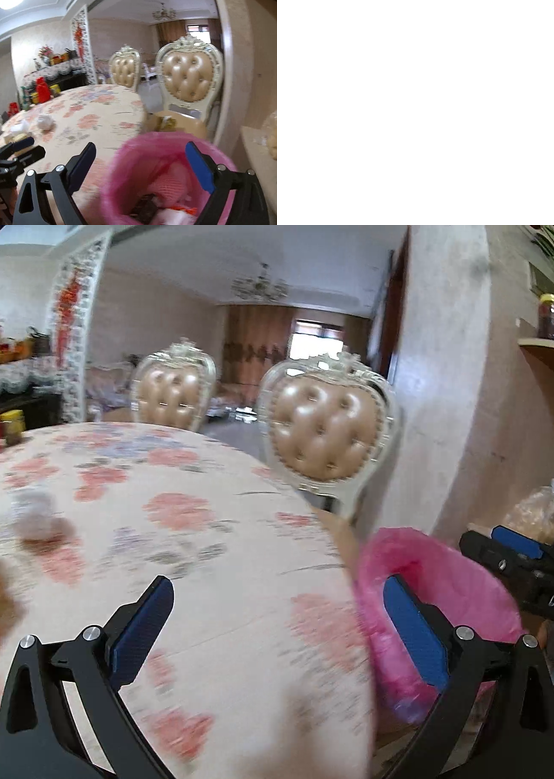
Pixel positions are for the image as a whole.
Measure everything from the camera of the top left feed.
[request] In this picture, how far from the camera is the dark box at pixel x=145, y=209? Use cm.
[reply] 18.7
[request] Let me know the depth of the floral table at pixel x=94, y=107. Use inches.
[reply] 20.8
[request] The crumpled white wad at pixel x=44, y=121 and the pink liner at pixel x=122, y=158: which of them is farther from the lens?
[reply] crumpled white wad
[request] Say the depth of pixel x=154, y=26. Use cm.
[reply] 466.0
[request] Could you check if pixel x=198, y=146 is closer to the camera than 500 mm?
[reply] Yes.
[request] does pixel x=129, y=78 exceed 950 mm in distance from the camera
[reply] Yes.
